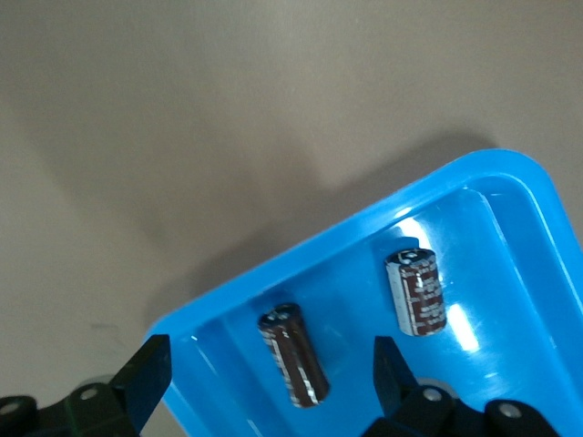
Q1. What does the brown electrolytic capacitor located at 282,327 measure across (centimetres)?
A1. 2.4 centimeters

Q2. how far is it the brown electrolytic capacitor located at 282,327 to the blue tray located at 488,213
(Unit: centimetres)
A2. 14.5 centimeters

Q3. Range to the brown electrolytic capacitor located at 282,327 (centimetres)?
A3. 21.2 centimeters

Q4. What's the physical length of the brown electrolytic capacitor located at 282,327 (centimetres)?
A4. 6.7 centimeters

